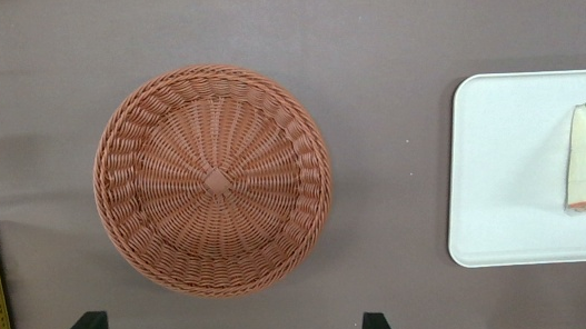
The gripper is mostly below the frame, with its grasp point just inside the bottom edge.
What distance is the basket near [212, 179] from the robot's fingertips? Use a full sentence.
The gap between the jaw tips and the basket near [212, 179] is about 421 millimeters.
